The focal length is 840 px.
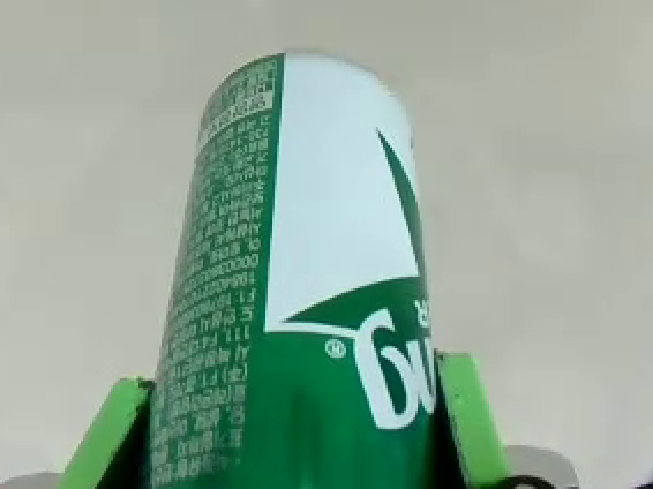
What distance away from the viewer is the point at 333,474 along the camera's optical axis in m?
0.11

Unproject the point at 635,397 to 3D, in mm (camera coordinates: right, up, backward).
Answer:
(136, -69, -349)

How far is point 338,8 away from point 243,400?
129 millimetres

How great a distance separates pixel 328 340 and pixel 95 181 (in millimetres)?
172

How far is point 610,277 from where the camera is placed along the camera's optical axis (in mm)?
288

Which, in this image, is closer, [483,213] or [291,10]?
[291,10]

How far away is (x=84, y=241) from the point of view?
0.30 meters

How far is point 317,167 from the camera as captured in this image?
13.9cm

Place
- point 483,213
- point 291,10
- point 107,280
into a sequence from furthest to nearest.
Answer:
point 107,280 > point 483,213 > point 291,10

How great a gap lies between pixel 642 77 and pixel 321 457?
0.530 ft

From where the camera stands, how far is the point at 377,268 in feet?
0.43

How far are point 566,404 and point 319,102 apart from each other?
25.3 cm

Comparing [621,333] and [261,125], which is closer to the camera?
[261,125]

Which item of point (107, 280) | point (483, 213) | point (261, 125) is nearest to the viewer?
point (261, 125)

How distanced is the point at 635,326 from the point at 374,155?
204 millimetres

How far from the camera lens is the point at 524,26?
213 millimetres

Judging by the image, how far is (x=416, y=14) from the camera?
0.21 metres

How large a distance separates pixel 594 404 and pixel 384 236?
254 millimetres

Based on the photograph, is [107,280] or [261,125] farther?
[107,280]

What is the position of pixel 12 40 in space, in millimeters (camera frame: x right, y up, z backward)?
(-92, 59, -227)

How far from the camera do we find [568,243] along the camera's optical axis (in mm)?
275

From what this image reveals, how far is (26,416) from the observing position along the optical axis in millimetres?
411

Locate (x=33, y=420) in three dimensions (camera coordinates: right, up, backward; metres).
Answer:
(-0.151, -0.095, -0.413)
